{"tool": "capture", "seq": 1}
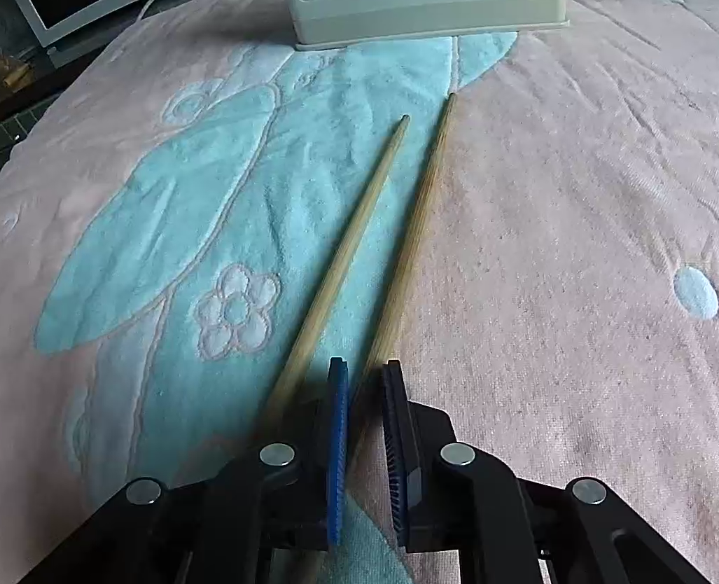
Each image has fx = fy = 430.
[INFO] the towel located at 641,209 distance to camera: 14 cm.
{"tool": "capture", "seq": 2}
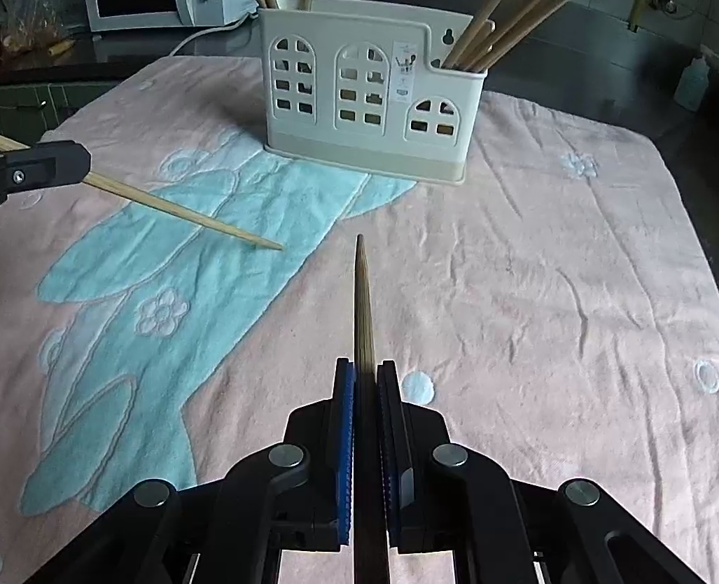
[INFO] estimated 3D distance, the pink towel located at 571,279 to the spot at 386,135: 19 cm.
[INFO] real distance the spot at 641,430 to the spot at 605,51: 101 cm.
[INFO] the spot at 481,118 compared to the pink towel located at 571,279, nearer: The pink towel located at 571,279.
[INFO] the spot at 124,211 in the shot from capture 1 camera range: 21 cm.
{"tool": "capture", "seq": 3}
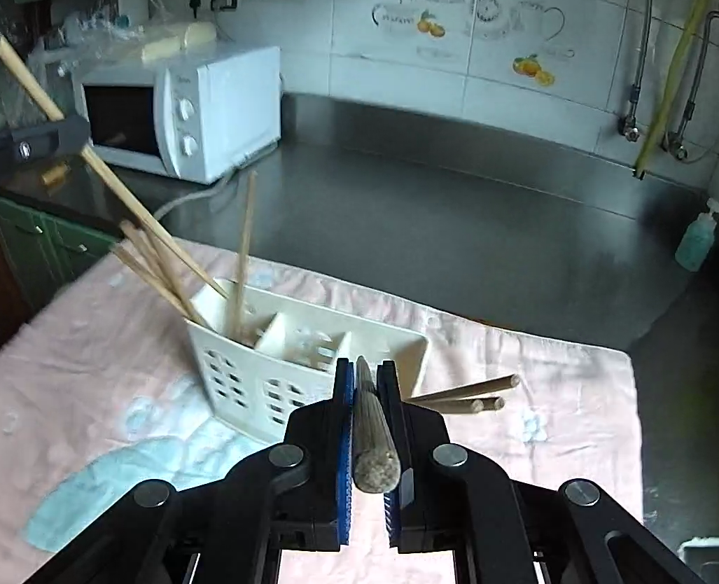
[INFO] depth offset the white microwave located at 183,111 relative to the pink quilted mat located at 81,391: 31 cm.
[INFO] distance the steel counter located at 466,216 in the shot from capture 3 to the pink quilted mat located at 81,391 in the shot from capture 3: 71 cm.
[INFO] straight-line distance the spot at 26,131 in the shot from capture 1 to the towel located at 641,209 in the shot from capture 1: 101 cm.
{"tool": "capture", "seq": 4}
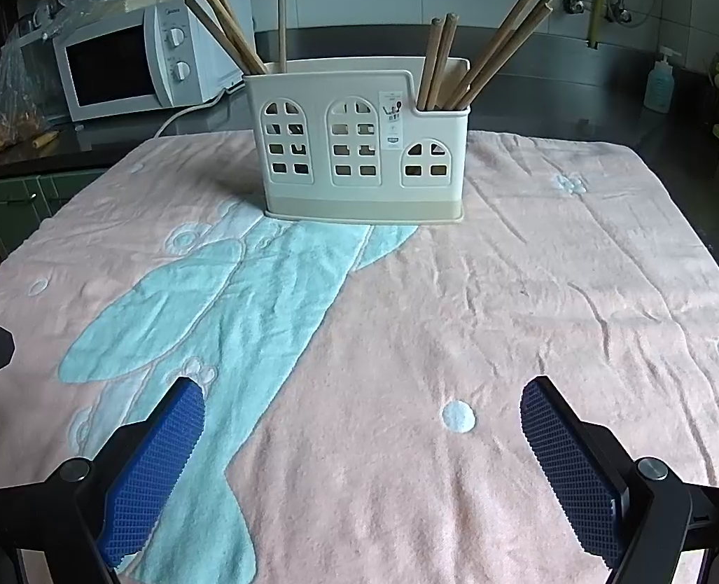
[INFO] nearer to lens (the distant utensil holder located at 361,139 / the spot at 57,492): The spot at 57,492.
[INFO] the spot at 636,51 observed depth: 83 cm.
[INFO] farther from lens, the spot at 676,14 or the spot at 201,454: The spot at 676,14.
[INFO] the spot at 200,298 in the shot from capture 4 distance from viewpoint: 33 cm.
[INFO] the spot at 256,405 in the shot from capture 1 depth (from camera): 14 cm.
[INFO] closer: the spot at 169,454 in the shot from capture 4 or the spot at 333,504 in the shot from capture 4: The spot at 169,454 in the shot from capture 4.
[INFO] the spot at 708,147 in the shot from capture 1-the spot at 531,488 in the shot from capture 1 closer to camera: The spot at 531,488 in the shot from capture 1.
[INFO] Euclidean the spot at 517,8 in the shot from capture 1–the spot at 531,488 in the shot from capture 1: 27 cm.
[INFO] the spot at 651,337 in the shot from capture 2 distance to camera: 27 cm.
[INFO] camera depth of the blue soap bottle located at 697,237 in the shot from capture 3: 70 cm.
